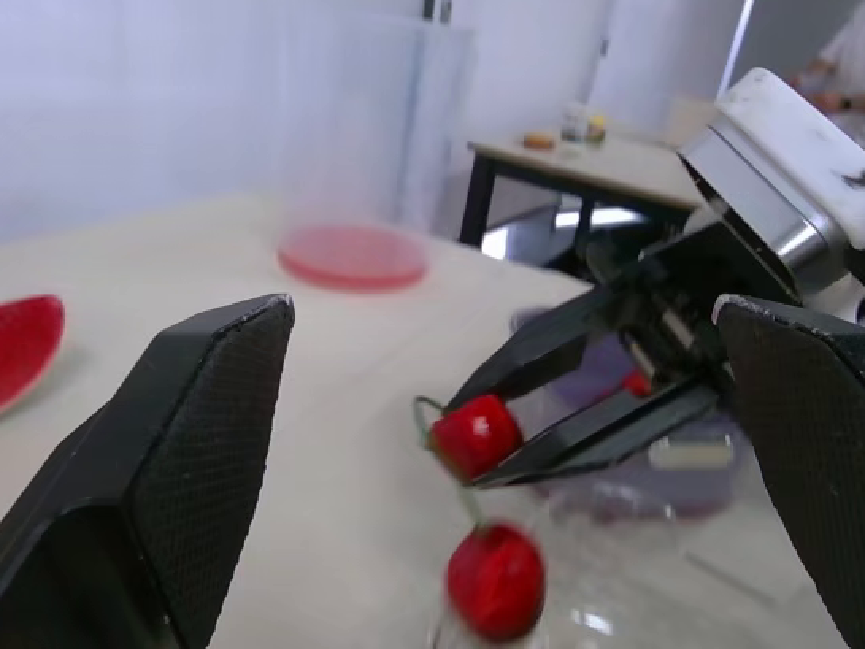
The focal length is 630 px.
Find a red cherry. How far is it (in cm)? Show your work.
Pixel: (495, 576)
Endpoints: (446, 583), (545, 583)
Size in the image = 545 - 446 = 99 px
True size ~ 2.7 cm
Distance from the camera = focal length * true size / size in the image = 630 * 2.7 / 99 = 17.2 cm
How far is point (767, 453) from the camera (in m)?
0.09
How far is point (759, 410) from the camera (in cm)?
9.0
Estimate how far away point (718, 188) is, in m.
0.15
